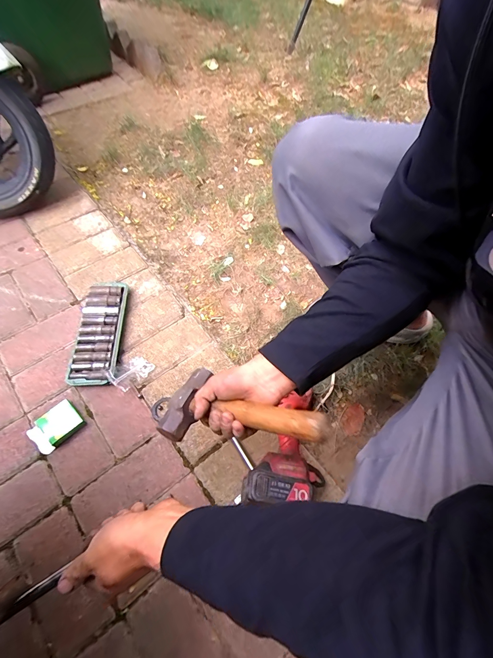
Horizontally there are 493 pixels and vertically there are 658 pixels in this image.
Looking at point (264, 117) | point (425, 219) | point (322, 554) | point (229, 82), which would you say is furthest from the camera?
point (229, 82)

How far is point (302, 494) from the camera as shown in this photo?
0.494 m

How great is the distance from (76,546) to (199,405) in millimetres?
352

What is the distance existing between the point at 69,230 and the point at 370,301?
879mm

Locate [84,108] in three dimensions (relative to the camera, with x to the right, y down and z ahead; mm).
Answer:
(-704, -961, 1319)

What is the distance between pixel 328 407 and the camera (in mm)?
663

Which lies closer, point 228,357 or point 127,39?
point 228,357

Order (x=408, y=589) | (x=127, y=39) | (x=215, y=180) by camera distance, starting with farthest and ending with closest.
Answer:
(x=127, y=39) → (x=215, y=180) → (x=408, y=589)

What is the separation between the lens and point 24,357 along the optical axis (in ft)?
2.224

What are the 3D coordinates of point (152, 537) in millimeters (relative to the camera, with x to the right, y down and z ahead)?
(-88, 195, 283)

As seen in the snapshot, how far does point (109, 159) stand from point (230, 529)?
47.98 inches

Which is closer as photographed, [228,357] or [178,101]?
[228,357]

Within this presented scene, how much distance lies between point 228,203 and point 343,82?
3.471 feet

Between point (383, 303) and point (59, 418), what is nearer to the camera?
point (383, 303)

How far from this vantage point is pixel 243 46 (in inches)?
64.67

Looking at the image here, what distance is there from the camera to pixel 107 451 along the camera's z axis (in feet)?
1.917

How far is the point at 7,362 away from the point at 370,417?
80.3 cm

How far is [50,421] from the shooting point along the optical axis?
58.8 centimetres

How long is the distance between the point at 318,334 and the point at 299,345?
0.092 ft

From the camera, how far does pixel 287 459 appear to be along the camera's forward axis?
1.707 feet

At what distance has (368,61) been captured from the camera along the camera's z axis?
158.3 centimetres

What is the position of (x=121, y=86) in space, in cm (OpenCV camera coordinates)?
(-57.2, -110.4, 138.1)

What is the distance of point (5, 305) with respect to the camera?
0.734m
